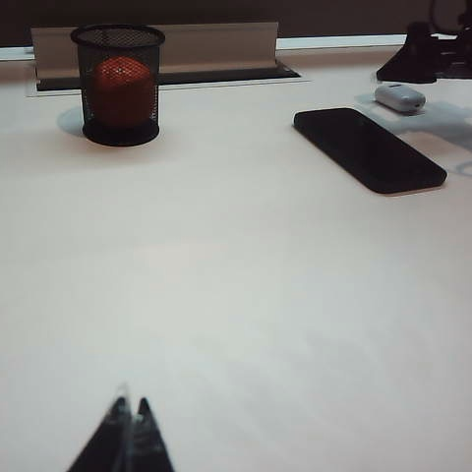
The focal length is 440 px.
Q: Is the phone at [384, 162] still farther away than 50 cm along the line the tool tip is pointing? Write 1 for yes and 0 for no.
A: 0
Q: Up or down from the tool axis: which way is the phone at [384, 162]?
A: It's down in the gripper's frame.
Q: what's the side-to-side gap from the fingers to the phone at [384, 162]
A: About 20.7 cm right, I think.
